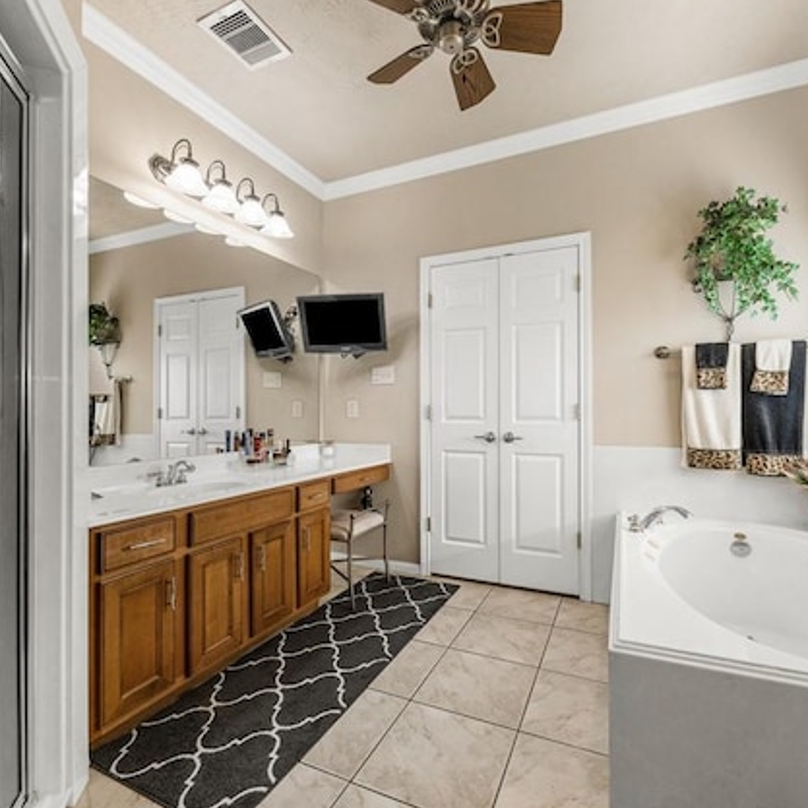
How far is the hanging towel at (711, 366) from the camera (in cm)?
234.0
